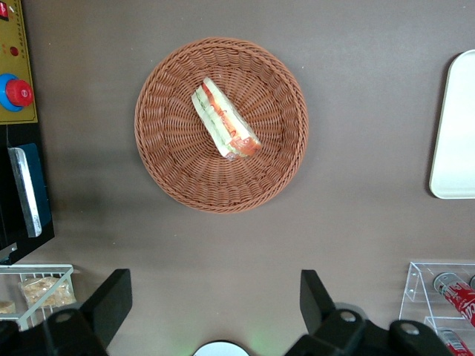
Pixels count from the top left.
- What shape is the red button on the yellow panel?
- The red button is round.
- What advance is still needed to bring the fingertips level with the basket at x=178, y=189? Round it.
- It's 14 inches.
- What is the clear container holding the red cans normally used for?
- It is normally used for storing and organizing items.
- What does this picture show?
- A top-down view of a grey surface shows a wrapped sandwich in a round woven basket, with a white tray, a clear bin of red cans, a white wire basket, part of a yellow and black appliance, and dark gripper fingers around the edges.
